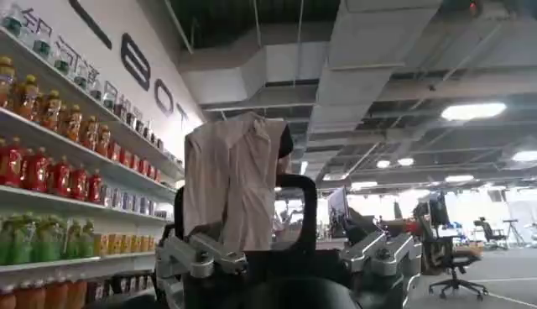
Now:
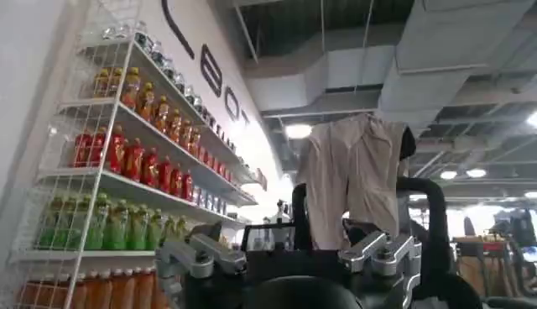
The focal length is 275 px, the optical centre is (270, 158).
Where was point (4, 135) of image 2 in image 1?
out of view
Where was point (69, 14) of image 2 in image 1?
out of view
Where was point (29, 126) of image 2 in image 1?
out of view
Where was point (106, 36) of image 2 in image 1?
out of view
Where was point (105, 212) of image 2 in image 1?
out of view
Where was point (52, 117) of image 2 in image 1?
out of view
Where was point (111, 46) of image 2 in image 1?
out of view
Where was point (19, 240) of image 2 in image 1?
out of view
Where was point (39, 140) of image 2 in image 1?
out of view
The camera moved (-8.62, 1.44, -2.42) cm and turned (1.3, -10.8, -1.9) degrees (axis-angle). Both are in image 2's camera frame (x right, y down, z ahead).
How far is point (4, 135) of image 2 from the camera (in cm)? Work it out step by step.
Same point in image 1: out of view, so can't triangulate
Estimated depth ~ 86.0 cm
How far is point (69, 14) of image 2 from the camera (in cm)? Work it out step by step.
Same point in image 1: out of view, so can't triangulate
Estimated depth ~ 110.1 cm
